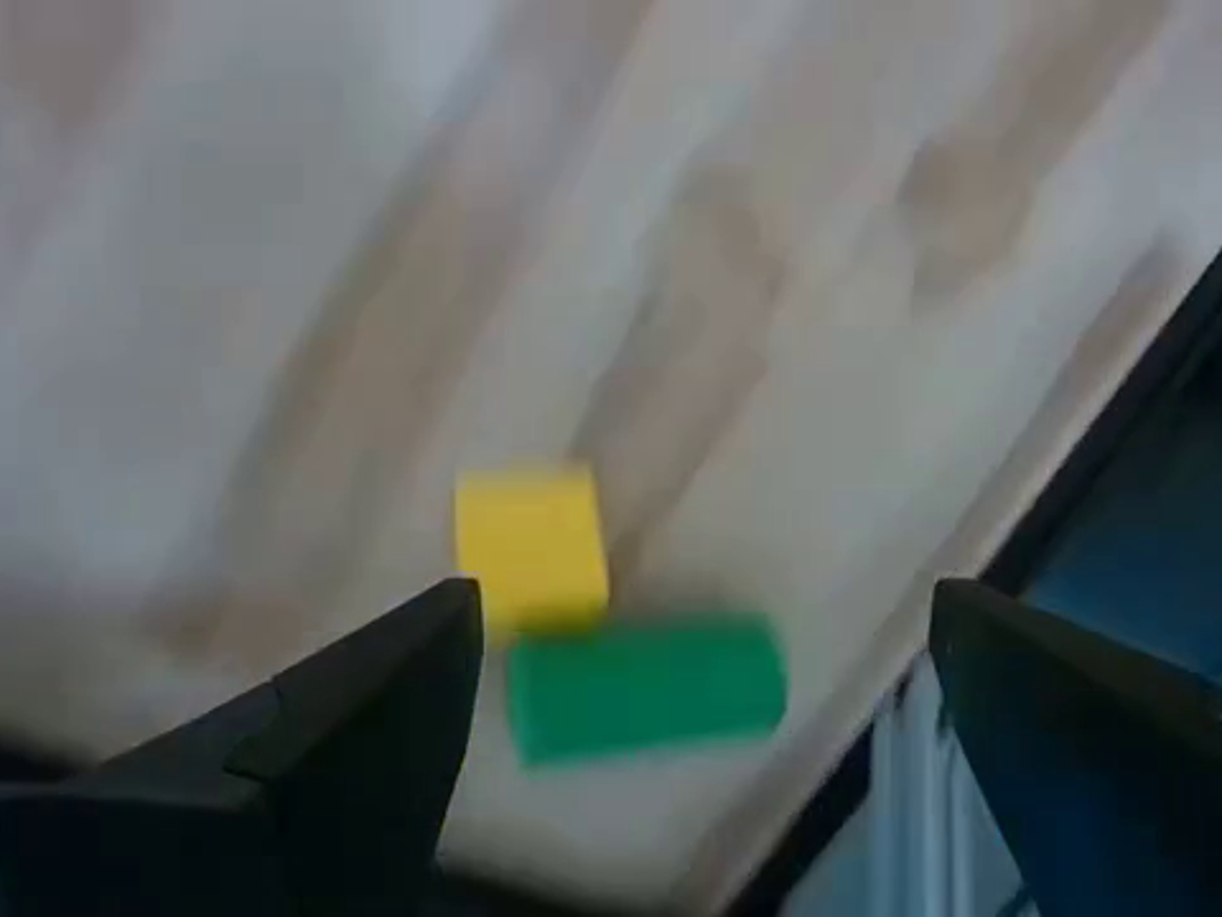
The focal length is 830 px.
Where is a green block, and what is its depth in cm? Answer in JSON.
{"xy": [645, 681], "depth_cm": 18.0}
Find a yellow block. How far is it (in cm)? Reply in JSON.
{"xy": [533, 546], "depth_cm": 17.6}
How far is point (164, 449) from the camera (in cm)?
15.6
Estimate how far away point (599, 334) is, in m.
0.177
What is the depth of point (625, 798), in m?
0.231
